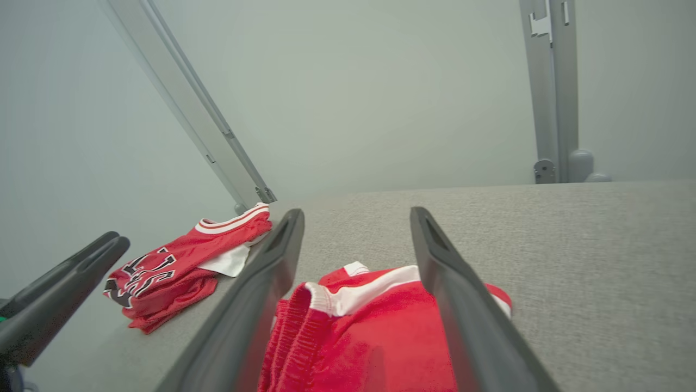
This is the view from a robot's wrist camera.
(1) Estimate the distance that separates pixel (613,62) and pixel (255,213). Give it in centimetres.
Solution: 61.4
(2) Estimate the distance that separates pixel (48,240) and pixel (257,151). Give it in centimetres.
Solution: 63.8
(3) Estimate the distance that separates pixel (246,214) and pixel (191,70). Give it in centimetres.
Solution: 80.3
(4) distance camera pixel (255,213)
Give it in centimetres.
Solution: 42.1
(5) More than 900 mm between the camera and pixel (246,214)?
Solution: No
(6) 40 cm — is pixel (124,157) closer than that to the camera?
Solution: No
